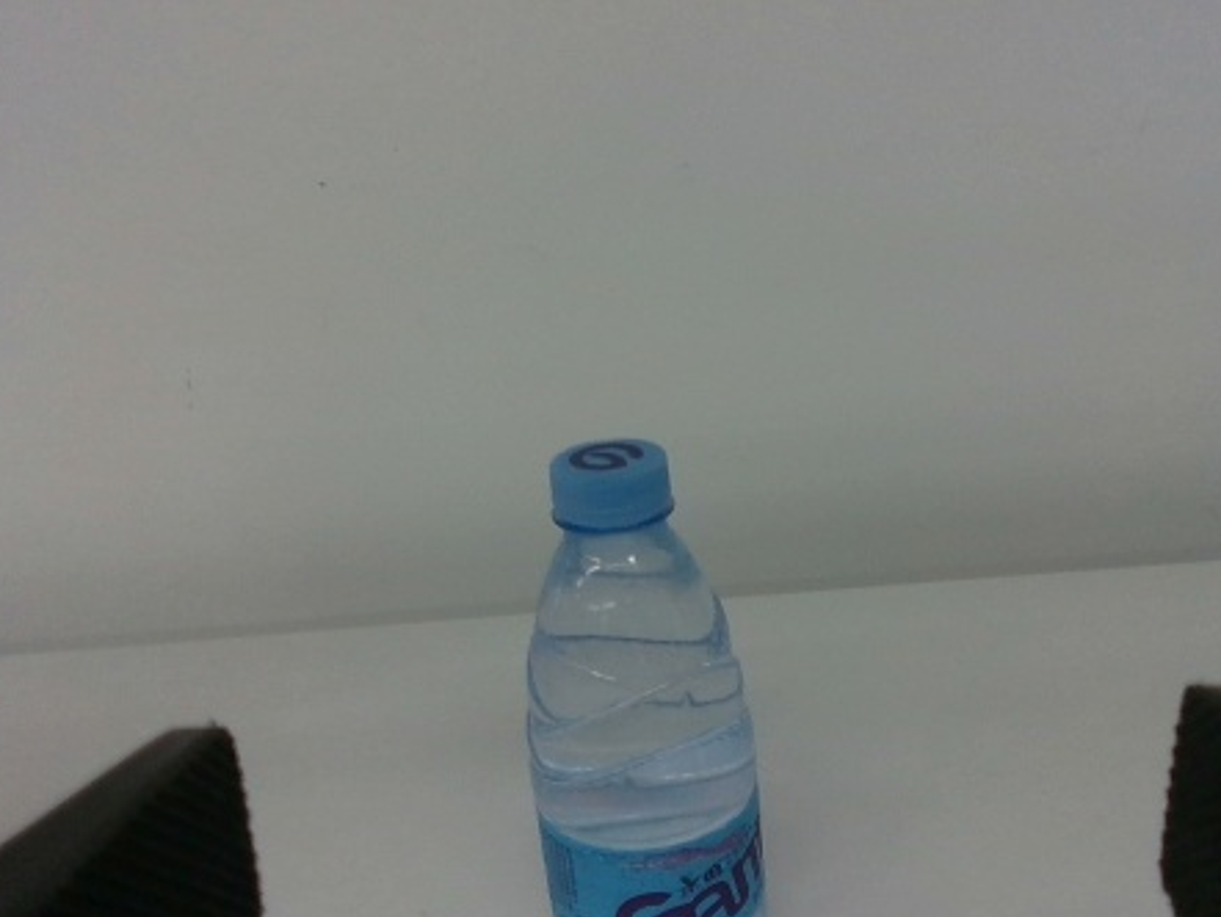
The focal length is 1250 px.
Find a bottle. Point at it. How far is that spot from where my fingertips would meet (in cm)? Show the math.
Where the fingertips would meet: at (722, 837), depth: about 11.9 cm
Bottle: at (645, 769), depth: about 32.3 cm
Ahead = object depth - fingertip depth = 32.3 - 11.9 = 20.4 cm
Right of the fingertips: about -0.7 cm
Down from the fingertips: about 3.7 cm
Straight-line distance = sqrt(ahead^2 + right^2 + down^2) = sqrt(20.4^2 + (-0.7)^2 + 3.7^2) = 20.7 cm
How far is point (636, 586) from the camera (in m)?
0.315
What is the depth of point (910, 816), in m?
0.437
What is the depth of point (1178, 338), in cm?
60.9
